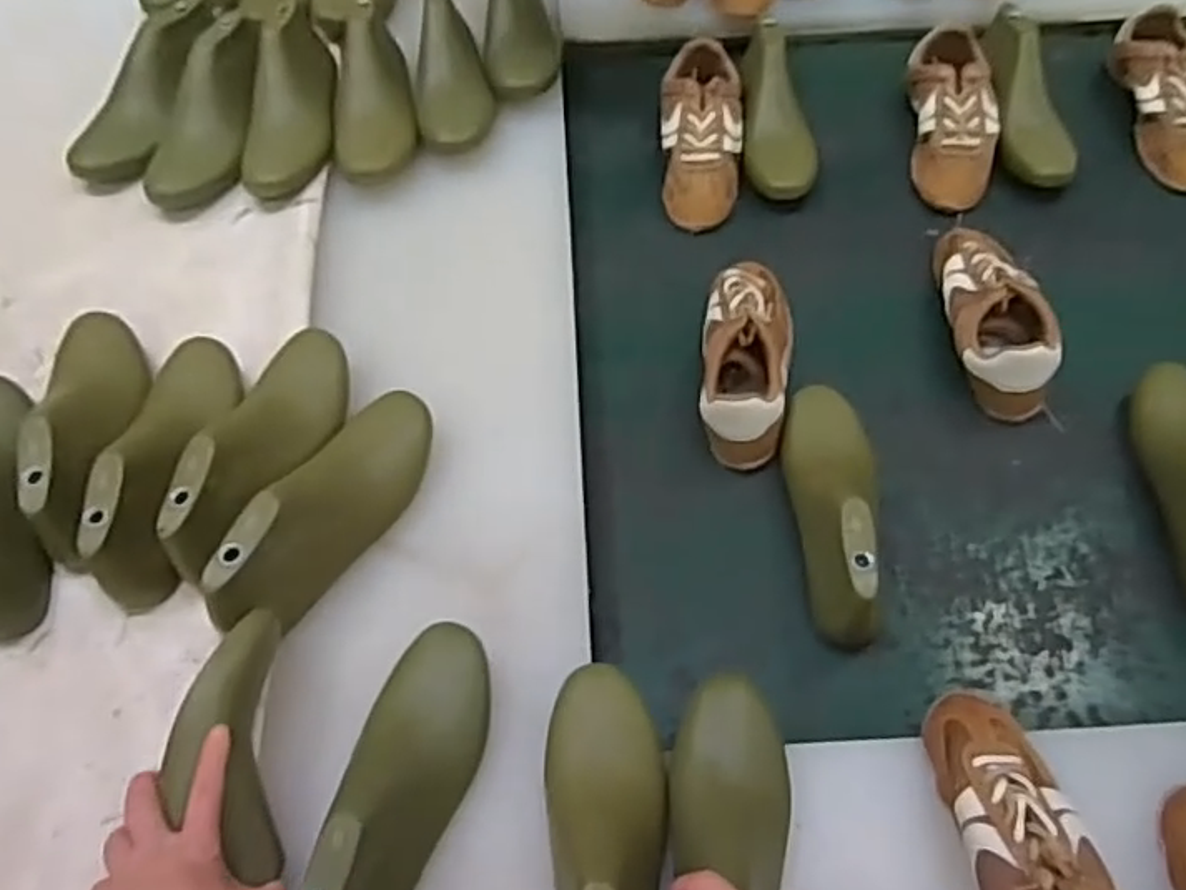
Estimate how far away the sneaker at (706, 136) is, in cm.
97.7
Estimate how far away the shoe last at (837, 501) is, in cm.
75.5
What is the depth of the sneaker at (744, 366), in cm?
83.0
